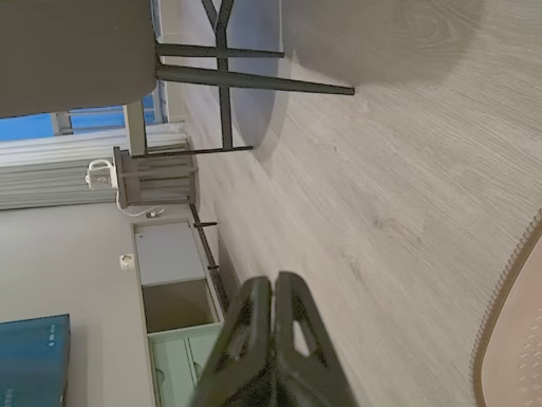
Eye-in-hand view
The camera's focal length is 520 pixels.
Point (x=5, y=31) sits 828 mm from the camera.
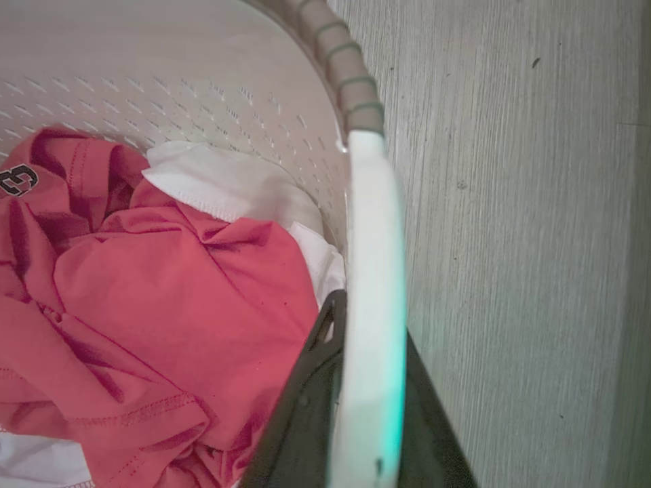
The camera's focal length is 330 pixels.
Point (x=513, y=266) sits 189 mm from the camera.
